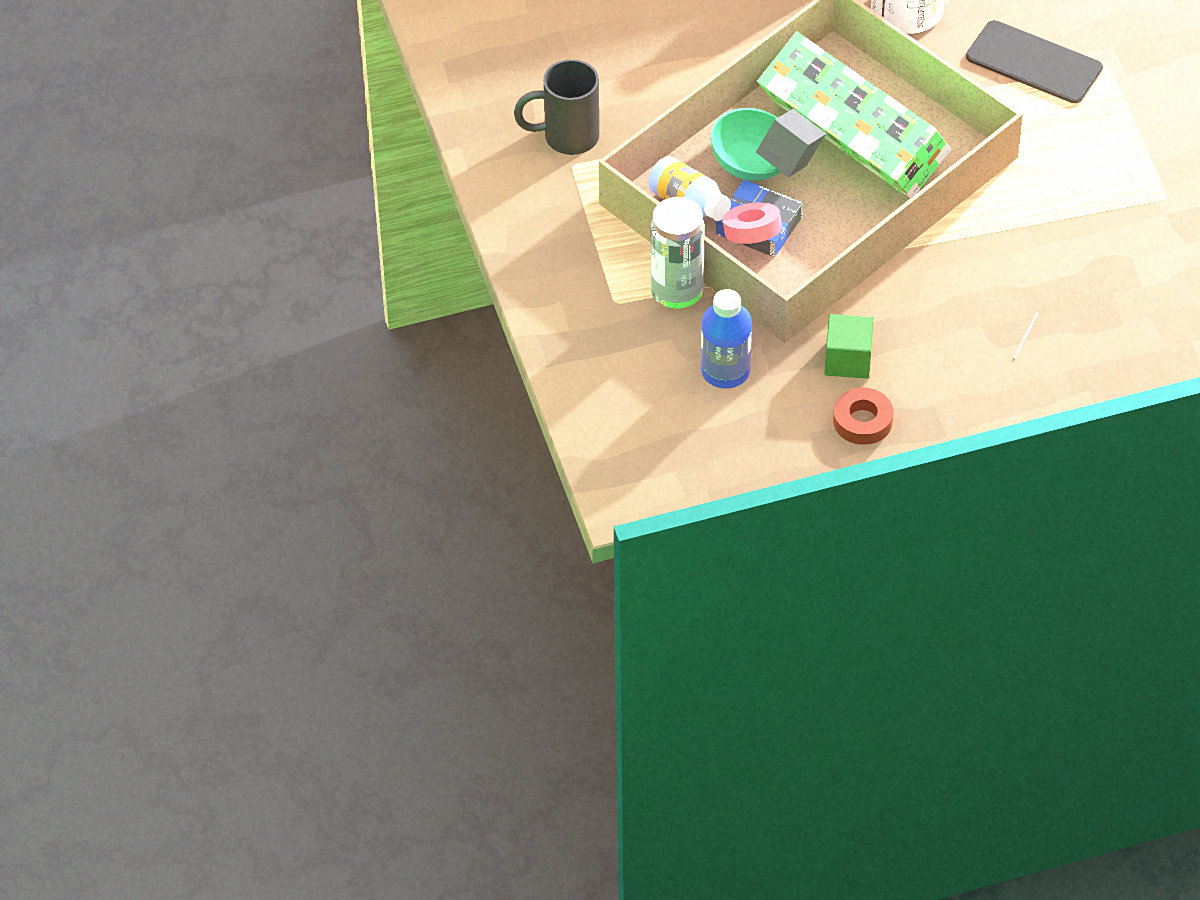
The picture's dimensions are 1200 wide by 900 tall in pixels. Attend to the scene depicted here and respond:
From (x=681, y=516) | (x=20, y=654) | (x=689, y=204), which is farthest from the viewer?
(x=20, y=654)

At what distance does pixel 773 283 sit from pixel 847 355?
16.2 cm

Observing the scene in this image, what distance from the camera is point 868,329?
14.287ft

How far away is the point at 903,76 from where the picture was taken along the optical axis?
4.65 m

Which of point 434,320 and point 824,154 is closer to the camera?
point 824,154

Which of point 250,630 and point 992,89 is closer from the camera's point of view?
point 992,89

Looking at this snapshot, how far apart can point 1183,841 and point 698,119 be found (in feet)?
3.62

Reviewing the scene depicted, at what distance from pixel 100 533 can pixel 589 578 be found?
655 mm

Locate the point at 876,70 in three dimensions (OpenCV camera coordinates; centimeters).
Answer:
(33.3, -45.7, 466.4)

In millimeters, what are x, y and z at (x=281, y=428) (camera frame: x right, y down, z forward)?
(-432, -29, 5260)

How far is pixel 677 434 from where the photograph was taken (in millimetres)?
4330

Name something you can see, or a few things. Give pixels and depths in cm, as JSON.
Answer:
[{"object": "bottle", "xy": [726, 341], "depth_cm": 430.4}, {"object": "phone", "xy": [1034, 61], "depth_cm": 466.3}]

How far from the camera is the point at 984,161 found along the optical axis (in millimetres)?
4517

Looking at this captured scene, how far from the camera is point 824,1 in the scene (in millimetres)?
4647

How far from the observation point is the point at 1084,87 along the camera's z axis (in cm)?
463.6

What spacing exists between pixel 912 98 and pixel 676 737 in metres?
0.85

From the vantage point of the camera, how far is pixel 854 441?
4317mm

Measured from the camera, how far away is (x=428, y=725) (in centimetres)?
496.0
